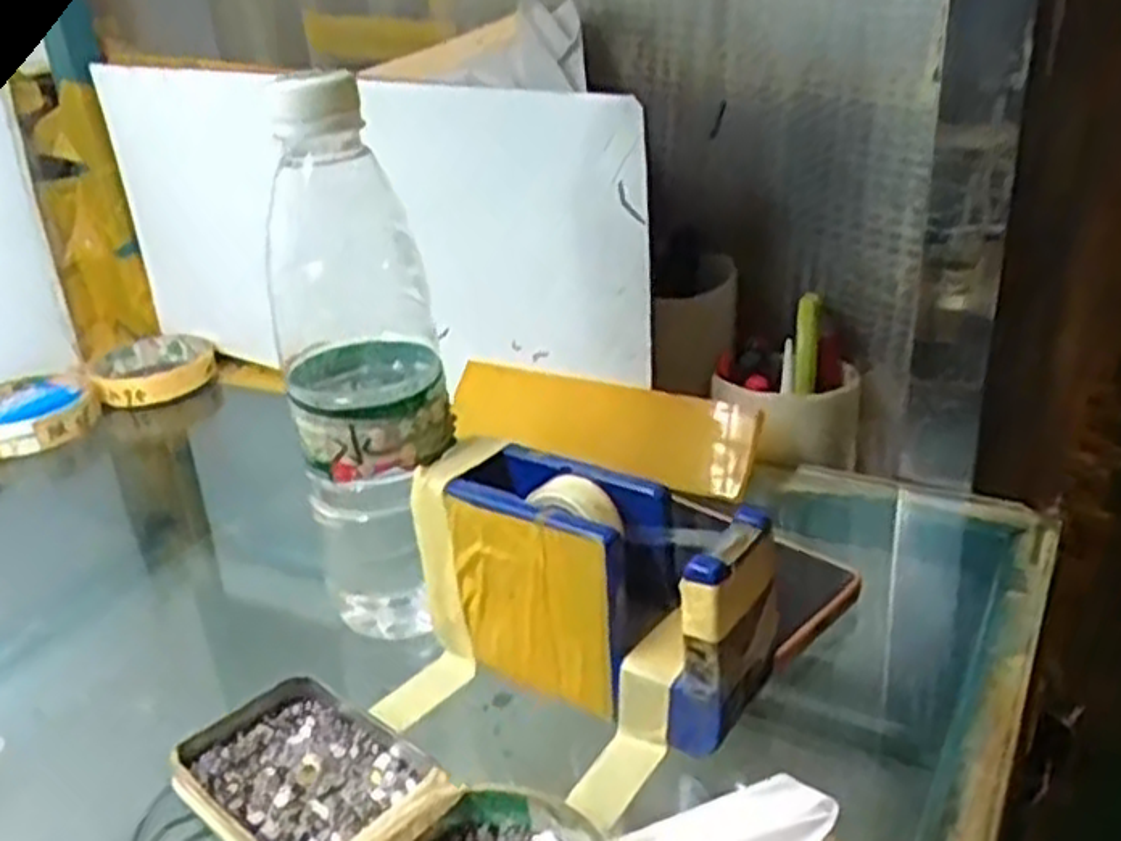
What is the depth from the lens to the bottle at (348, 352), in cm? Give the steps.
Opposite edges: (307, 73), (414, 639)
Real span across the line of sight ≈ 23.0 cm
Span in pixels = √((414 - 307)² + (639 - 73)²) = 576 px
Focal length ≈ 1000 px
Distance = focal length × real span / span in pixels = 1000 × 23.0 / 576 = 39.9 cm
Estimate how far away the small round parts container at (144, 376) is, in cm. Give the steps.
Opposite edges: (92, 384), (215, 357)
Real span across the line of sight ≈ 8.9 cm
Span in pixels = √((215 - 92)² + (384 - 357)²) = 126 px
Distance = focal length × real span / span in pixels = 1000 × 8.9 / 126 = 70.6 cm
